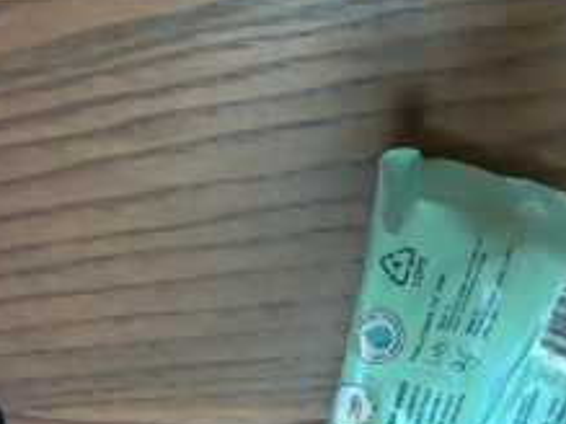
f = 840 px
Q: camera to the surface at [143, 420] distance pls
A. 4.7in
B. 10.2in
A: B.
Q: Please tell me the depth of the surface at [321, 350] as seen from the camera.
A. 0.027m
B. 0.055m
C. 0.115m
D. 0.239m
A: D.
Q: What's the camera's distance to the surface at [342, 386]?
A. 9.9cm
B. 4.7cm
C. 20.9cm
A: C.
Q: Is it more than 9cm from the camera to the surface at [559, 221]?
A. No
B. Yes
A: B.
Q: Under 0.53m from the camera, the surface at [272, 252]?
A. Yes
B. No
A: A.
